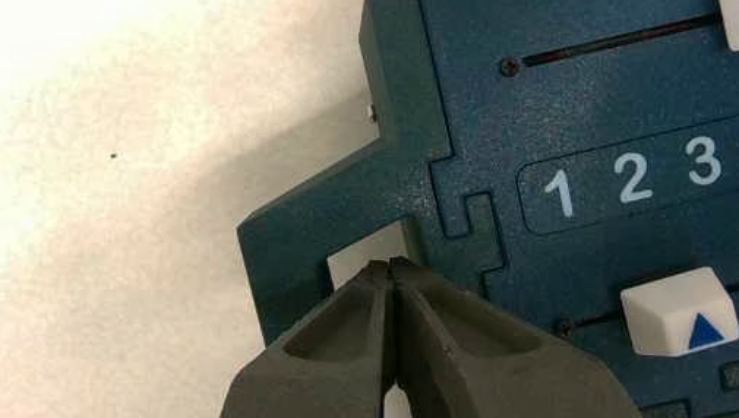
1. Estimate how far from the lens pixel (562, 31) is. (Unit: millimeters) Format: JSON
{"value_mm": 131}
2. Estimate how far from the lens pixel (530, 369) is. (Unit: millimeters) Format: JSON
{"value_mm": 86}
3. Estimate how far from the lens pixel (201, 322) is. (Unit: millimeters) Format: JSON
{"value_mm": 207}
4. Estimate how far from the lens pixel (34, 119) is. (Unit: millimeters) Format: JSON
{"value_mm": 192}
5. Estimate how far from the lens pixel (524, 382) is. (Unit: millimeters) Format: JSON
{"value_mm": 82}
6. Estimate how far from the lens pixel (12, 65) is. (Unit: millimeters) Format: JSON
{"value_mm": 189}
